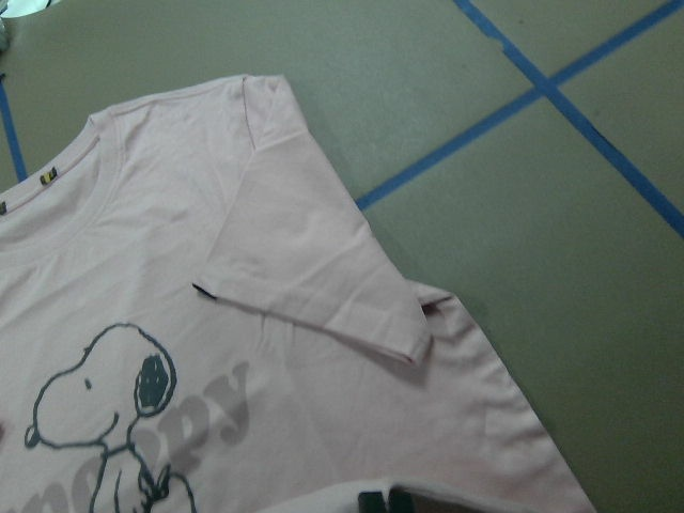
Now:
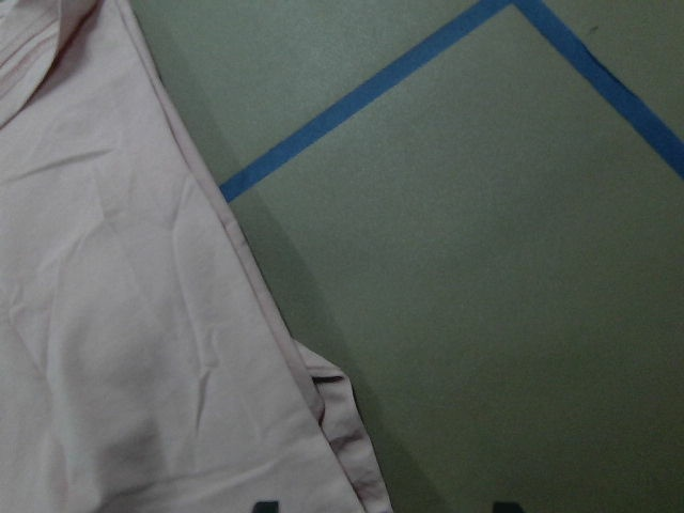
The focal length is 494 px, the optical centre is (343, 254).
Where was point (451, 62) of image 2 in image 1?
[505, 131]
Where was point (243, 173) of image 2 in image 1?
[369, 195]
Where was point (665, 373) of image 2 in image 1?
[637, 318]
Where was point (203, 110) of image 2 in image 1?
[343, 156]
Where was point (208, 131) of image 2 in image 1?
[347, 169]
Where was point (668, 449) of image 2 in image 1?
[638, 363]
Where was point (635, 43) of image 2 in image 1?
[622, 122]
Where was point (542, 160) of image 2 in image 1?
[562, 191]
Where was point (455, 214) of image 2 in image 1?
[506, 222]
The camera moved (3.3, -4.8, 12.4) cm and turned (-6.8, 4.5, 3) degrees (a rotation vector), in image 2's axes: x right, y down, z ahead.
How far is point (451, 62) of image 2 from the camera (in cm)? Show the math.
Match in image 1: (505, 131)
Lens distortion: small
Corrected for the turn = (505, 131) rotated by (6.8, -4.5, -3) degrees = (460, 62)
Disparity in x = 460 − 451 = 9 px, too small to triangulate
Depth ≈ 21.6 cm
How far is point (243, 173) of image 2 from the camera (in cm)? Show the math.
Match in image 1: (369, 195)
Lens distortion: small
Corrected for the turn = (369, 195) rotated by (6.8, -4.5, -3) degrees = (326, 134)
Disparity in x = 326 − 243 = 83 px
Pixels from centre = 326 − 343 = -17 px
Depth = (focal length × move right − pixels from centre × move ahead) / disparity = (494 × 3.3 − (-17) × 12.4) / 83 = (1630.2 − (-210.8)) / 83 = 1841 / 83 = 22.2 cm
